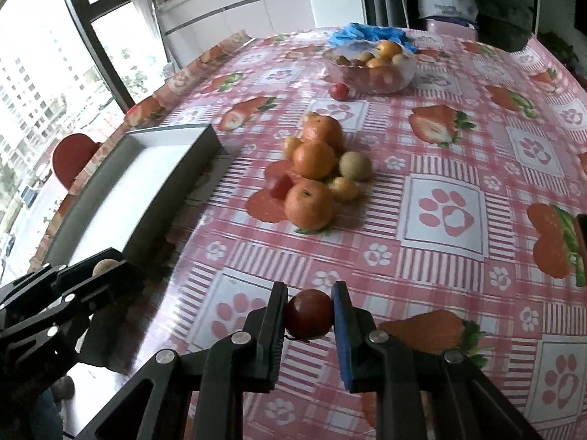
In reality, the orange at (308, 202) is 4cm wide.
As for the orange at (308, 202) and the red fruit at (310, 309), the farther away is the orange.
